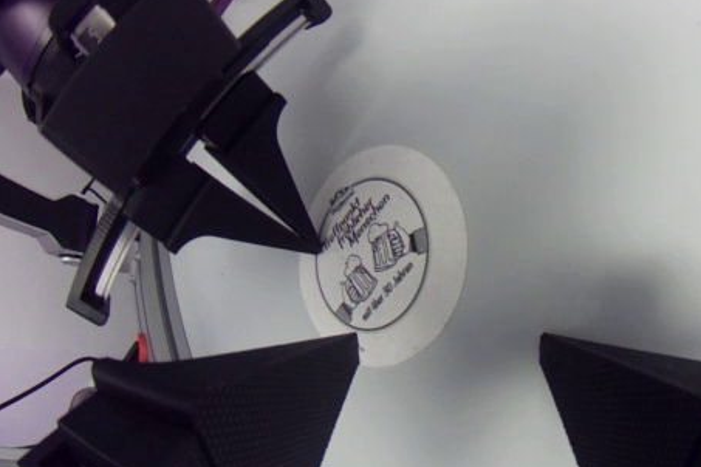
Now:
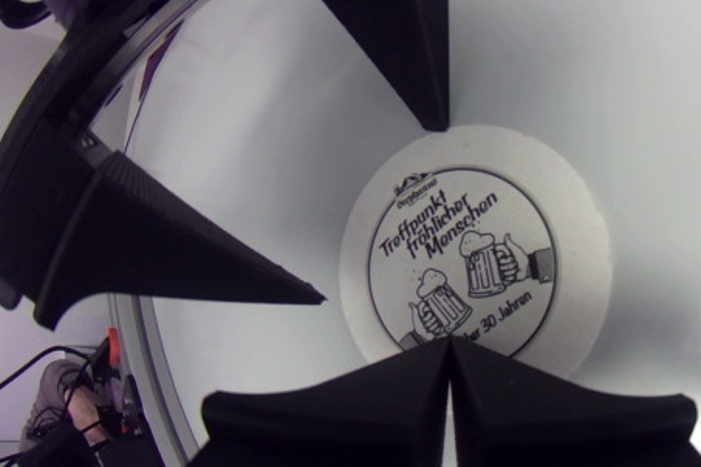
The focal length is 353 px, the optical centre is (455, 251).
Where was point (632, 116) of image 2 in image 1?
[538, 59]
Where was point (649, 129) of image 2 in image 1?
[551, 64]
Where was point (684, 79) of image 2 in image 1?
[579, 23]
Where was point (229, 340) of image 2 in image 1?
[247, 313]
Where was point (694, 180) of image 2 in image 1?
[592, 91]
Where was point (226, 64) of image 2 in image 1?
hidden
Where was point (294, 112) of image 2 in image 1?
[295, 114]
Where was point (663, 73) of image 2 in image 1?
[561, 23]
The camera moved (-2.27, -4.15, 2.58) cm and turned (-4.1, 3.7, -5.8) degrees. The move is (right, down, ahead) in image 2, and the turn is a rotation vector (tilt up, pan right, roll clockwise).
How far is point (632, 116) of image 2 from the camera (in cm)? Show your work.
In image 1: (538, 59)
Lens distortion: too large to triangulate
Estimated depth ≈ 9.8 cm
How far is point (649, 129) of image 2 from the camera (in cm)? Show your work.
In image 1: (551, 64)
Lens distortion: too large to triangulate
Estimated depth ≈ 9.5 cm
